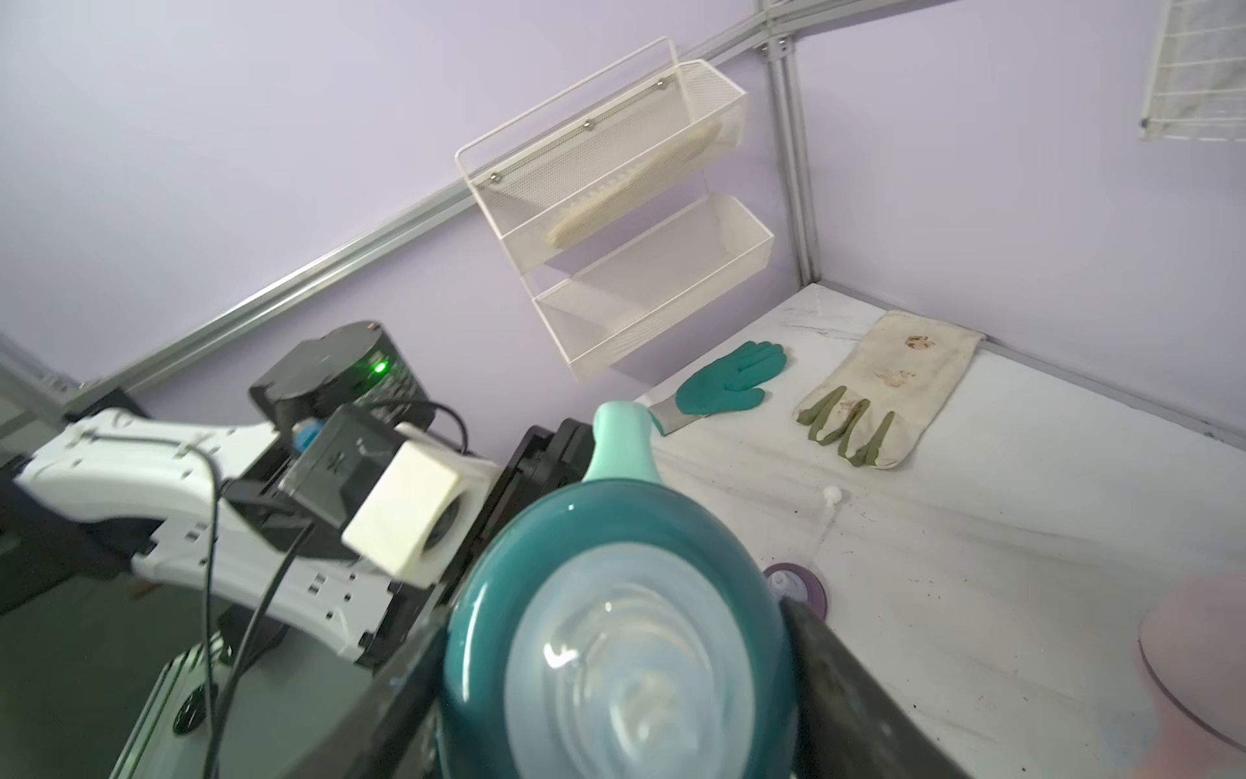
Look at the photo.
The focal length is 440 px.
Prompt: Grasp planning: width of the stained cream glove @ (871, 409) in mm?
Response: 133

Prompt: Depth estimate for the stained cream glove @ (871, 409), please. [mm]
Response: 547

